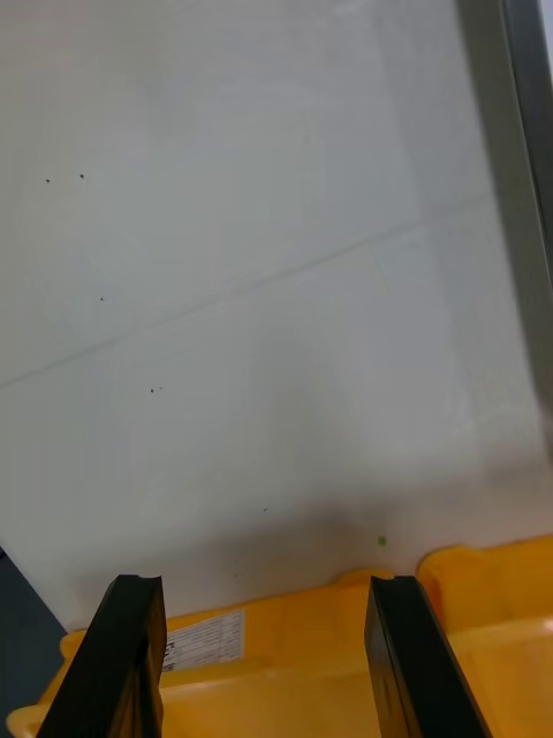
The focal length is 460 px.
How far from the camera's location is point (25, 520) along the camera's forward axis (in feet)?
1.11

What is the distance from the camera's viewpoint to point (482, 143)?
209 mm

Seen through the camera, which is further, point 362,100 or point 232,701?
point 232,701

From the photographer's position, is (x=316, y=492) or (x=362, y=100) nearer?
(x=362, y=100)

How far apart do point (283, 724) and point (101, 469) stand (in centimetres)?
28.7

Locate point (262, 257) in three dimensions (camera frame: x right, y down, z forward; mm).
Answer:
(-2, -58, 238)

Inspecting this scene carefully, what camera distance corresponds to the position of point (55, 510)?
0.33 m

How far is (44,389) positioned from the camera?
28.7 cm

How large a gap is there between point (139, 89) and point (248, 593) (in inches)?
12.97

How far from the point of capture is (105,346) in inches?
10.62

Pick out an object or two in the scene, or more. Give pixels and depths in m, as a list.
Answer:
- glossy yellow bin [346,647]: 0.270 m

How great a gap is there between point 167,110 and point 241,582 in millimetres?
308

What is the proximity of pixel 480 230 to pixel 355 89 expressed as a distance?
0.09 metres

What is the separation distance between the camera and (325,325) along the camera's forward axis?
0.25 meters

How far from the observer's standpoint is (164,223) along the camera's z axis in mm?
237

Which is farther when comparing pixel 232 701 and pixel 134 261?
pixel 232 701

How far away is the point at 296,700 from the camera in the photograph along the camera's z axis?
37.8cm

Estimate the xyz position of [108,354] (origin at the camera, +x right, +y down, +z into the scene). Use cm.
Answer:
(-9.4, -0.8, 27.2)
